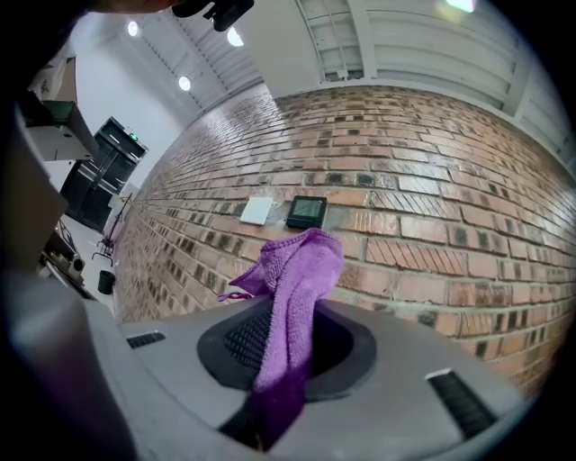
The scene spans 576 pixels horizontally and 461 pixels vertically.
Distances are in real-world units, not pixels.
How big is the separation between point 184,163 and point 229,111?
1074mm

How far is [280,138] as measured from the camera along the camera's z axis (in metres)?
0.56

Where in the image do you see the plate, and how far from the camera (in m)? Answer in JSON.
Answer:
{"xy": [256, 210], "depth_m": 0.405}

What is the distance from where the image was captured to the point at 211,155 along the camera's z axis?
2.668 feet

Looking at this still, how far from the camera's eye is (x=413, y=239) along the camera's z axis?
22.3cm

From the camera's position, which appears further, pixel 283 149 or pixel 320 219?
pixel 283 149

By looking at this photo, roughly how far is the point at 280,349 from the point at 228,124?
1.56 meters

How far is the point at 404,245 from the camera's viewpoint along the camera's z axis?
0.746ft

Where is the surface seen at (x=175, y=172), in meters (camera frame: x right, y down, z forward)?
(-1.156, -0.571, 1.101)

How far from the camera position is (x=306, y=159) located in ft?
1.41

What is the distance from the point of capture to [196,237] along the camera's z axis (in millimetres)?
487

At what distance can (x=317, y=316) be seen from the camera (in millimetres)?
83

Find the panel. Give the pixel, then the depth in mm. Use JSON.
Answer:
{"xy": [306, 212], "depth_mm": 330}

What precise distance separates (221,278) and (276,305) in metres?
0.34

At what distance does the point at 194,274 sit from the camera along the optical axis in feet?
1.35

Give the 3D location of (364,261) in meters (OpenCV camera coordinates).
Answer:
(0.151, 0.067, 0.247)

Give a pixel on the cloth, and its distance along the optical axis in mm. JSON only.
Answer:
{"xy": [292, 298], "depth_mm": 87}

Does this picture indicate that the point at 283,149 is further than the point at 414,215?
Yes

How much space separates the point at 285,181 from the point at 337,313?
40.4 centimetres

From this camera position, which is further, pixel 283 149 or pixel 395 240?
pixel 283 149
